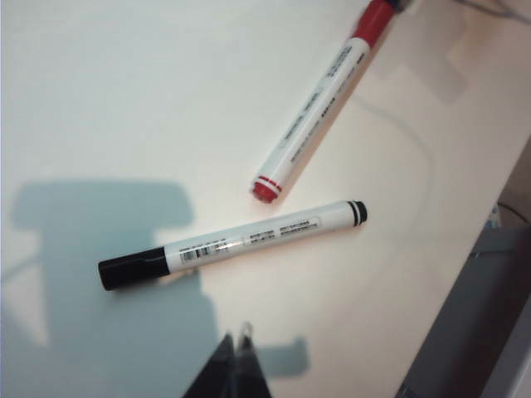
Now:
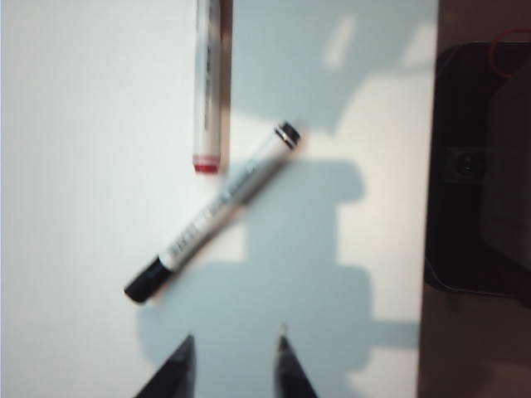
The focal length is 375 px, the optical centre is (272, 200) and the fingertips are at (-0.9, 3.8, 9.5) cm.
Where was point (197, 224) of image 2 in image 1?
[230, 242]
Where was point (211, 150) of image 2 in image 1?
[283, 181]
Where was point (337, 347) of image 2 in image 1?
out of view
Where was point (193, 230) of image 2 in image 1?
[221, 244]
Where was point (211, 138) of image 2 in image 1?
[290, 171]
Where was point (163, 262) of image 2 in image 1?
[168, 257]
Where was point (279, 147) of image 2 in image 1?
[347, 217]
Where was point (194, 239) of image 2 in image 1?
[219, 253]
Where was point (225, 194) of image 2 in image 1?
[275, 230]
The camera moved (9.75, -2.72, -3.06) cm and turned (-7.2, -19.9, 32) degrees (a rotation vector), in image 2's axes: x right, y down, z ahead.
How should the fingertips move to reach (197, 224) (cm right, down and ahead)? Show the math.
Match in image 1: (230, 242)
Lens distortion: small
Corrected for the turn = (230, 242) rotated by (7.2, 19.9, -32) degrees = (372, 177)
Disparity in x = 372 - 197 = 175 px
Pixels from centre = 372 - 272 = 100 px
Depth = (focal length * move right - pixels from centre * move ahead) / disparity = (375 * 9.75 - 100 * (-3.06)) / 175 = (3656.25 - (-306)) / 175 = 3962.25 / 175 = 22.6 cm
Right of the camera = (x - centre x) * depth / focal length = (197 - 272) * 22.6 / 375 = -4.5 cm
Down from the camera = (y - centre y) * depth / focal length = (224 - 200) * 22.6 / 375 = 1.4 cm
From the fingertips = (right, down, depth) - fingertips = (-4.5, 1.4, 22.6) - (-0.9, 3.8, 9.5) = (-3.6, -2.4, 13.1) cm
Between the fingers? no
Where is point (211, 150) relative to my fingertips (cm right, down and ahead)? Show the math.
Match in image 1: (283, 181)
Lens distortion: small
Corrected for the turn = (283, 181) rotated by (7.2, 19.9, -32) degrees = (387, 91)
Disparity in x = 387 - 211 = 176 px
Pixels from centre = 387 - 272 = 115 px
Depth = (focal length * move right - pixels from centre * move ahead) / disparity = (375 * 9.75 - 115 * (-3.06)) / 176 = (3656.25 - (-351.9)) / 176 = 4008.15 / 176 = 22.8 cm
Right of the camera = (x - centre x) * depth / focal length = (211 - 272) * 22.8 / 375 = -3.7 cm
Down from the camera = (y - centre y) * depth / focal length = (150 - 200) * 22.8 / 375 = -3.0 cm
From the fingertips = (right, down, depth) - fingertips = (-3.7, -3.0, 22.8) - (-0.9, 3.8, 9.5) = (-2.8, -6.8, 13.3) cm
Between the fingers? no
